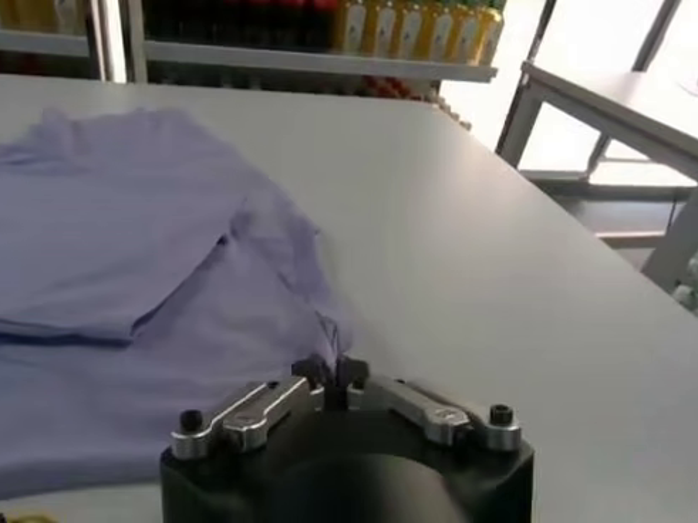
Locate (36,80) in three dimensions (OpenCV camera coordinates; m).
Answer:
(-0.367, -0.213, 0.529)

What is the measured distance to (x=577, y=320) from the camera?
338 mm

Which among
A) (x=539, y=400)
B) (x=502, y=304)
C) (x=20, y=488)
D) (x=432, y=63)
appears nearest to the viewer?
(x=20, y=488)

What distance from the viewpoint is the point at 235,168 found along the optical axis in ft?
1.363

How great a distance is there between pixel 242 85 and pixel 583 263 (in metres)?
1.109

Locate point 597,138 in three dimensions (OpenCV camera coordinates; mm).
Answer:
(1189, -589, 2336)

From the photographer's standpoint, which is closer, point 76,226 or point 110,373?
point 110,373

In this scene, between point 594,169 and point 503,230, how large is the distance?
2.313 meters

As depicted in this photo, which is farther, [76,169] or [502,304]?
[76,169]

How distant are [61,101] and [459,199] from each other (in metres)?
0.435

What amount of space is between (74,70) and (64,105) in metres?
0.845

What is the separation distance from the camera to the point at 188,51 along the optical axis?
1029 millimetres

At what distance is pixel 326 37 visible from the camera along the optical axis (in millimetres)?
1131

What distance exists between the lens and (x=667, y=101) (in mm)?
969

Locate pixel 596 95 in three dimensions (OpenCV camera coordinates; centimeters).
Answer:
(47.3, -31.7, 93.4)

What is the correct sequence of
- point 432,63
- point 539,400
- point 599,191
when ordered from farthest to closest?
point 599,191 → point 432,63 → point 539,400

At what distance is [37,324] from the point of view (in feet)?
0.768

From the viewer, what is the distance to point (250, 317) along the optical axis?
0.269 m

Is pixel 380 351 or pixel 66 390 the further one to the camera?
pixel 380 351

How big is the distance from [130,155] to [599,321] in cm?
40.3

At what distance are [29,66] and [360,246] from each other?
1.160m

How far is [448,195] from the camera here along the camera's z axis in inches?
18.34

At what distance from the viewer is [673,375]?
1.007ft
